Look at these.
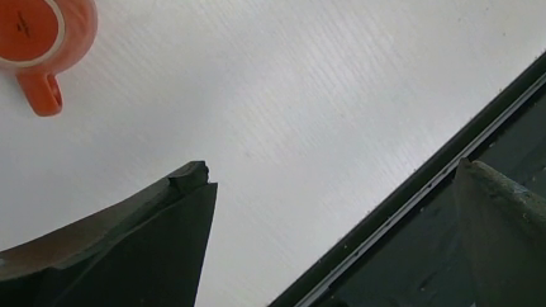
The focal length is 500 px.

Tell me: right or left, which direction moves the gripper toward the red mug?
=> left
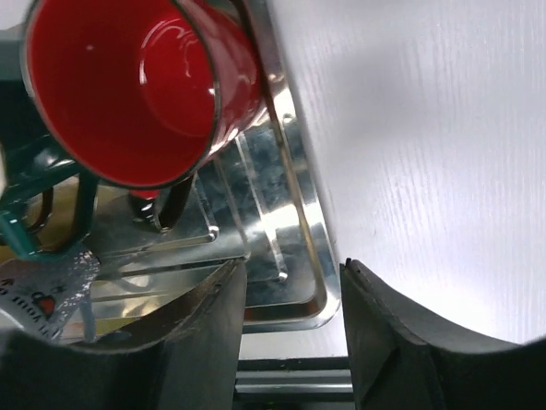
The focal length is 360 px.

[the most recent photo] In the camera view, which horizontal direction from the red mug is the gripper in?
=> right
